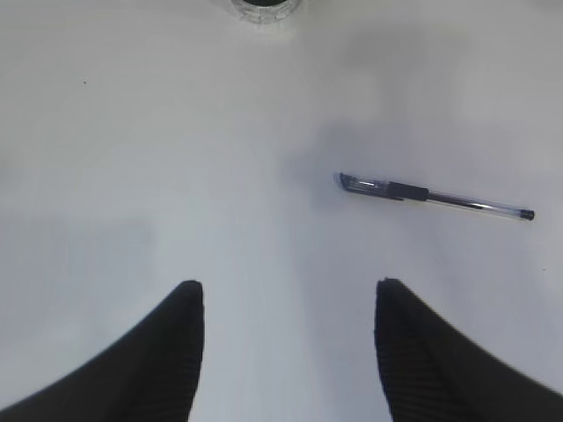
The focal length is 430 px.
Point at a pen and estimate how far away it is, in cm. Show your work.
Pixel: (435, 194)
Edge pixels: (336, 181), (534, 214)
Apparent size = sqrt((534 - 336)^2 + (214 - 181)^2) = 201 px
True size ≈ 15.2 cm
Distance = focal length * true size / apparent size = 430 * 15.2 / 201 = 32.5 cm
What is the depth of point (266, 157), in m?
0.34
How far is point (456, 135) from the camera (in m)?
0.35
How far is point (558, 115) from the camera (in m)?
0.36
